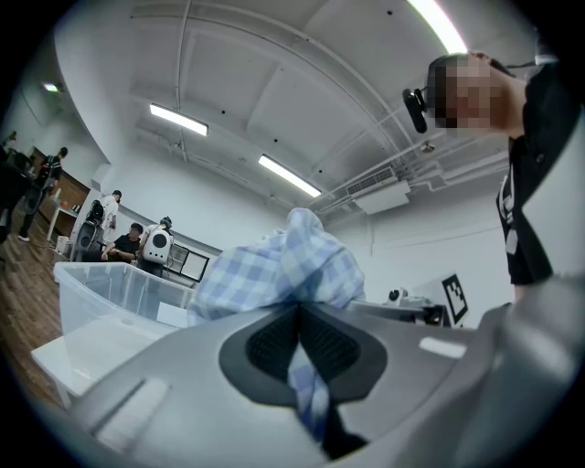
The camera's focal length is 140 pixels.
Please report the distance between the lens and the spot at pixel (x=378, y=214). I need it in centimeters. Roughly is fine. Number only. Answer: 262
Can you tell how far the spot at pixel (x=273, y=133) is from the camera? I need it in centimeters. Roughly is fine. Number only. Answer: 208
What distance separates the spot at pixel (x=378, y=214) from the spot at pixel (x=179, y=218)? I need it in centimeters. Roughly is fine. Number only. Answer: 422
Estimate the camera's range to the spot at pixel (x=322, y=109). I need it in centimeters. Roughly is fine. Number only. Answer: 155
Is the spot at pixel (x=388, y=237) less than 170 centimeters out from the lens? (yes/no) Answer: No
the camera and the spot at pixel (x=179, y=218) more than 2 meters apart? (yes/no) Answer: Yes
